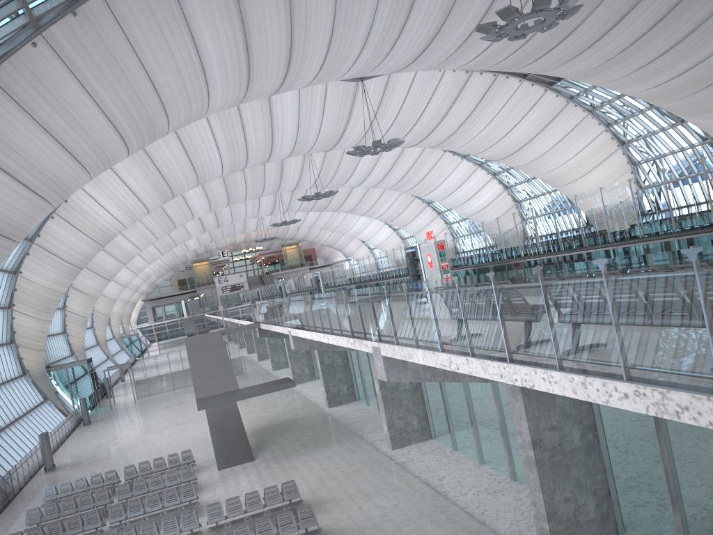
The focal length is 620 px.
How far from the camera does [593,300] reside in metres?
5.42

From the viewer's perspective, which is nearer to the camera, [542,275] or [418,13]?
[542,275]

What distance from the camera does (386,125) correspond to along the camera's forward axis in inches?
1878

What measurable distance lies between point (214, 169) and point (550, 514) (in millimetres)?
37879

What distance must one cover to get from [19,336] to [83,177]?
61.0 ft

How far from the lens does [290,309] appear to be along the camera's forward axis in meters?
20.6

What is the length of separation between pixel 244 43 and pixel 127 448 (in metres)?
20.6

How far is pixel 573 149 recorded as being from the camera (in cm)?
5150

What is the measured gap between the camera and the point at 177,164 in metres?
41.9

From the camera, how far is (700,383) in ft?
14.6

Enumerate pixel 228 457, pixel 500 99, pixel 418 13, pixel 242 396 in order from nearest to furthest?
pixel 242 396
pixel 228 457
pixel 418 13
pixel 500 99

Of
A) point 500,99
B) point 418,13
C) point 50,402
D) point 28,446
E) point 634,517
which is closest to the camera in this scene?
point 634,517

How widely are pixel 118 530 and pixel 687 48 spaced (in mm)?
35151

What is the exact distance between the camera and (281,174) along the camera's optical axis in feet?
205

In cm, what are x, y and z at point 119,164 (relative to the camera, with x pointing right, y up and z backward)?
(-1492, 646, -3886)

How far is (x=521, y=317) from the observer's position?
6.62m

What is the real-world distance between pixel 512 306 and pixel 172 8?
66.3 feet

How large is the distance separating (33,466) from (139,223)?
103 ft

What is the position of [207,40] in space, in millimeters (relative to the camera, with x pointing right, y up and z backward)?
(-5853, 8952, -24313)

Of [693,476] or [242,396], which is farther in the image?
[242,396]

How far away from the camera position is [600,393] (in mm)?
5599

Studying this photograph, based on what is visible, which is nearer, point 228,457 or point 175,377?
point 228,457

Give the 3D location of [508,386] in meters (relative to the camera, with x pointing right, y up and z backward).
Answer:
(3.20, -2.50, -12.98)
